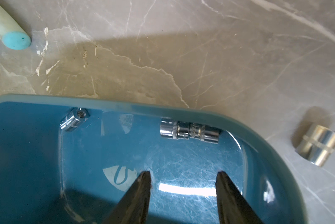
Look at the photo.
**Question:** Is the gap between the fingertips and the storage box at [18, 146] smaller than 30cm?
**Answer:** Yes

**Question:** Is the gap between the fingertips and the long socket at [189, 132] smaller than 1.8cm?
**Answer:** No

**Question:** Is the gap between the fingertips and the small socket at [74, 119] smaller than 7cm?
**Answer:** No

